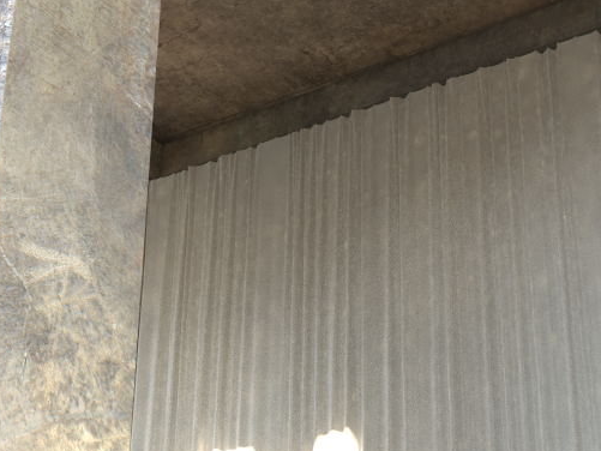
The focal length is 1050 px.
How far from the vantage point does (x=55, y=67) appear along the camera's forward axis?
3.26 meters

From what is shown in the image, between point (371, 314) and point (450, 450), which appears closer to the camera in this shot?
point (450, 450)

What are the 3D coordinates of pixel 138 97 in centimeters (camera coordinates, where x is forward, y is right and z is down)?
(357, -53, -41)

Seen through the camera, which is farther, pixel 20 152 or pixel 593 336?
pixel 593 336

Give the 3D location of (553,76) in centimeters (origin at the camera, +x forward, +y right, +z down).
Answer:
(1244, 293, -171)

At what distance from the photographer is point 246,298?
1368 cm

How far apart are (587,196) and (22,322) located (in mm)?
9454

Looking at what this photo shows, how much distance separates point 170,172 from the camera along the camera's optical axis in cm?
1571

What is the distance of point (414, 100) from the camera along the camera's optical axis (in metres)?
13.4

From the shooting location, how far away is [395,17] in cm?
1332

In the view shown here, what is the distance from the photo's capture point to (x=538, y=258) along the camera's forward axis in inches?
453

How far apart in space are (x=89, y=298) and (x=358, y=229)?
33.3ft

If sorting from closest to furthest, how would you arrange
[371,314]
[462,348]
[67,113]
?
[67,113]
[462,348]
[371,314]

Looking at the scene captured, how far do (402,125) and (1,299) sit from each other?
10837mm

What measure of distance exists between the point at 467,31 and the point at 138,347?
5.98m

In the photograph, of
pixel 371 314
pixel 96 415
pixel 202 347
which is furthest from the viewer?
pixel 202 347

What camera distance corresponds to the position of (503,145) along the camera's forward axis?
12.4 m

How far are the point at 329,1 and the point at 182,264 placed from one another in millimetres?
4001

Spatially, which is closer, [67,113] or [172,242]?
[67,113]

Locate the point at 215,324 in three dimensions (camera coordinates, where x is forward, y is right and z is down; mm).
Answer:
(13863, -1117, 1301)

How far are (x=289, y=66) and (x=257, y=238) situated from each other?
2276mm

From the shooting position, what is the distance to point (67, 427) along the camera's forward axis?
2900mm

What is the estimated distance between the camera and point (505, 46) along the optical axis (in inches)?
518
